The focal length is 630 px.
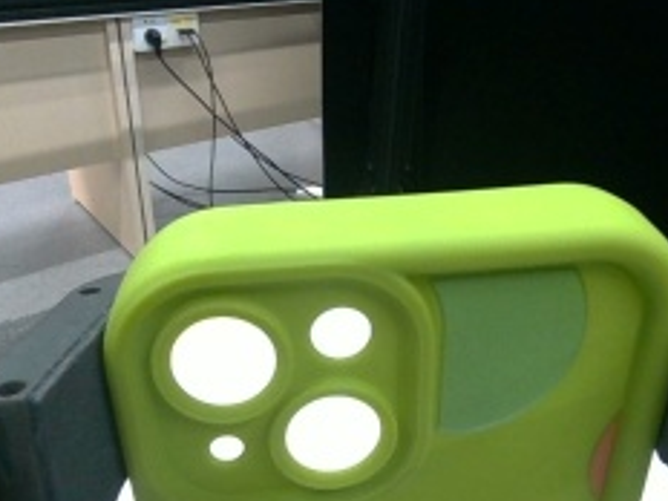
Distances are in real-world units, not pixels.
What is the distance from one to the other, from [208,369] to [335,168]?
4.755ft

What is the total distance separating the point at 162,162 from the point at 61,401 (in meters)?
2.245

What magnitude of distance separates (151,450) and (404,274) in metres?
0.041

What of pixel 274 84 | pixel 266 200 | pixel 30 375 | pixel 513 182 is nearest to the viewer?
pixel 30 375

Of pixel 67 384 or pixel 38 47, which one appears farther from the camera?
pixel 38 47

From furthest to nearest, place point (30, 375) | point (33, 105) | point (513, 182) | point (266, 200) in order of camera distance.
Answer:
point (266, 200)
point (33, 105)
point (513, 182)
point (30, 375)

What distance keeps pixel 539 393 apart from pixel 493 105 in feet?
4.282

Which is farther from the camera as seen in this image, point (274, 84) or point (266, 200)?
point (266, 200)

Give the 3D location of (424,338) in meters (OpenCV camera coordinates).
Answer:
(0.012, 0.011, 0.079)

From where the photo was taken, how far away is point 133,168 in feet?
5.498

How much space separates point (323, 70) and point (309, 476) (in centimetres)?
135.7

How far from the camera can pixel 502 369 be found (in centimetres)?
8.4

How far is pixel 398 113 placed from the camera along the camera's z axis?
4.728 feet

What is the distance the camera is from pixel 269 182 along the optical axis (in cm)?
222.2

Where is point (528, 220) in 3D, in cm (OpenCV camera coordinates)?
(2.5, -0.4, 8.1)

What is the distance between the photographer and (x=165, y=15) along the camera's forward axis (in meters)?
1.515

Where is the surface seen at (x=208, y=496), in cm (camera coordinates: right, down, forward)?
(-1.7, 3.4, 8.5)

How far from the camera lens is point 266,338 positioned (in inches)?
3.11

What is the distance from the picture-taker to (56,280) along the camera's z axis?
1766mm

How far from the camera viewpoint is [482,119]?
1.352 meters

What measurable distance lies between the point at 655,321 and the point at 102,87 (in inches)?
64.43

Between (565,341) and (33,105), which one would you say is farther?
(33,105)

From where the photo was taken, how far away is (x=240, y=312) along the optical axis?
0.077m
